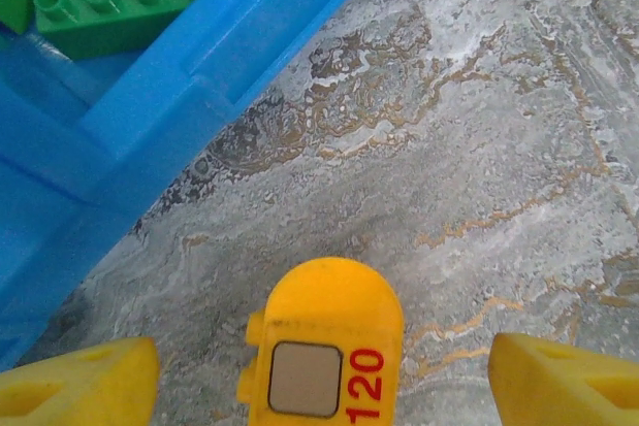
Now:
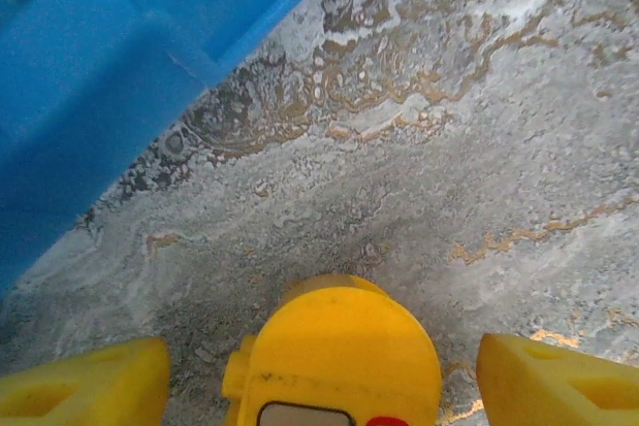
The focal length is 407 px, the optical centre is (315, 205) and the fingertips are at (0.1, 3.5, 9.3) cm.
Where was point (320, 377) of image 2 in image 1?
[316, 321]
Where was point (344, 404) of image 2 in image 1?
[334, 341]
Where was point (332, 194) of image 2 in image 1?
[323, 199]
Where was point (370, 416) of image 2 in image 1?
[353, 348]
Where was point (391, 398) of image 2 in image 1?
[368, 335]
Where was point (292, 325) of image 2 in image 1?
[294, 285]
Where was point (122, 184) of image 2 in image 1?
[162, 199]
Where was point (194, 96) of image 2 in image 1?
[218, 130]
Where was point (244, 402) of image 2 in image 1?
[261, 345]
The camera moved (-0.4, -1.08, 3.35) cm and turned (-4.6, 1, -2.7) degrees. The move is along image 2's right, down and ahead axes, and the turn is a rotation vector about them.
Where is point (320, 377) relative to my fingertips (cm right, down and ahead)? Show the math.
In image 1: (316, 321)
Lens distortion: small
Without the rotation = (316, 321) rotated by (4.6, -1, 2.7) degrees = (304, 286)
Shift in y = 286 − 377 = -91 px
Pixels from centre = 286 − 205 = 81 px
Depth = (focal length × move down − pixels from centre × move ahead) / shift = (407 × (-1.08) − 81 × 3.35) / (-91) = (-439.56 − 271.35) / (-91) = -710.91 / (-91) = 7.8 cm
Right of the camera = (x − centre x) × depth / focal length = (320 − 315) × 7.8 / 407 = 0.1 cm
Down from the camera = (y − centre y) × depth / focal length = (377 − 205) × 7.8 / 407 = 3.3 cm
Offset = (right, down, depth) − fingertips = (0.1, 3.3, 7.8) − (0.1, 3.5, 9.3) = (0.0, -0.2, -1.5) cm
Between the fingers? yes
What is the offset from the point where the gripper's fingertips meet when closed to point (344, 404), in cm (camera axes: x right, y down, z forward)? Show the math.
In image 1: (334, 341)
Lens distortion: small
Without the rotation = (334, 341) rotated by (4.6, -1, 2.7) degrees = (321, 306)
Shift in y = 306 − 404 = -98 px
Pixels from centre = 306 − 205 = 101 px
Depth = (focal length × move down − pixels from centre × move ahead) / shift = (407 × (-1.08) − 101 × 3.35) / (-98) = (-439.56 − 338.35) / (-98) = -777.91 / (-98) = 7.9 cm
Right of the camera = (x − centre x) × depth / focal length = (344 − 315) × 7.9 / 407 = 0.6 cm
Down from the camera = (y − centre y) × depth / focal length = (404 − 205) × 7.9 / 407 = 3.9 cm
Offset = (right, down, depth) − fingertips = (0.6, 3.9, 7.9) − (0.1, 3.5, 9.3) = (0.5, 0.4, -1.4) cm
Between the fingers? yes
